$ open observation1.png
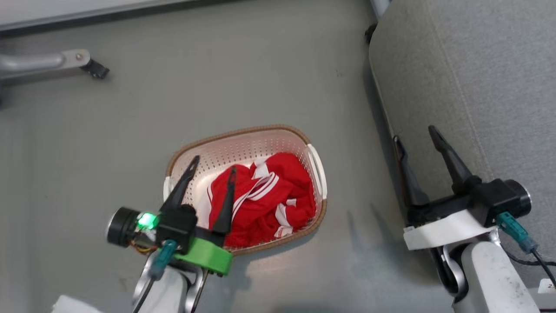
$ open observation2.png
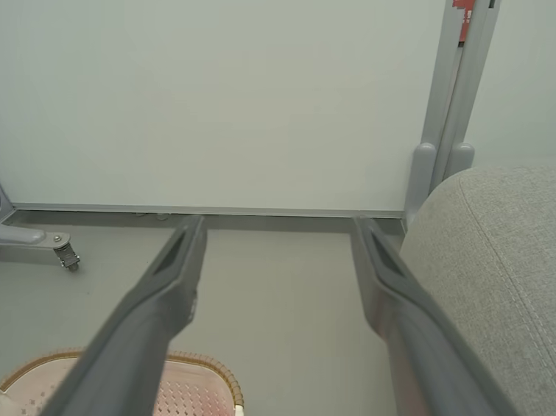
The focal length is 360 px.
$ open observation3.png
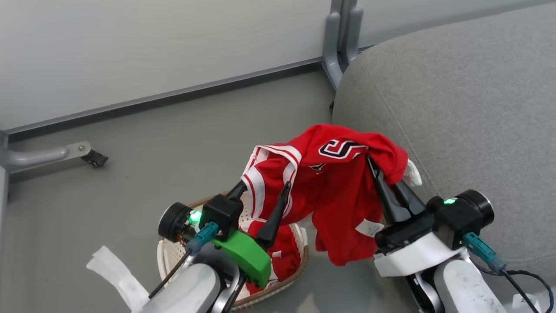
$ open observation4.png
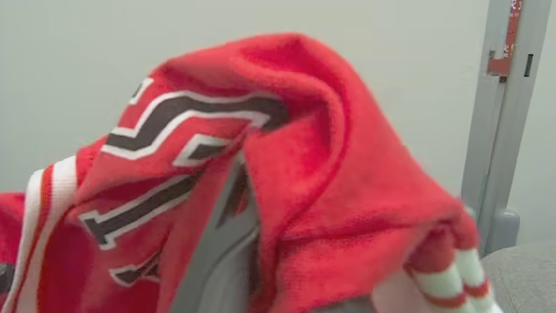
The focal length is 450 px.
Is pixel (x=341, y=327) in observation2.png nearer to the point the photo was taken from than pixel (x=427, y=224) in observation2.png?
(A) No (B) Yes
A
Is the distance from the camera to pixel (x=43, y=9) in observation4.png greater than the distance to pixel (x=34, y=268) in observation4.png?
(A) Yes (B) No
A
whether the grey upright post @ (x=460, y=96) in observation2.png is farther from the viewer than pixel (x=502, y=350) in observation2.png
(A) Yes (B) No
A
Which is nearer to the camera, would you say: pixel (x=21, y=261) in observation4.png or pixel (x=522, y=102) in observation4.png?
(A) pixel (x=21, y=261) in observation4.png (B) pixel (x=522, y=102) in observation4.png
A
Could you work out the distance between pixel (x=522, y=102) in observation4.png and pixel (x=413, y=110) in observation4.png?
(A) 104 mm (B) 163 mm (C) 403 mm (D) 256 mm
B
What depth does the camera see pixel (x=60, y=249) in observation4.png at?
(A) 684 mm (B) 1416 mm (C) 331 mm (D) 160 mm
D
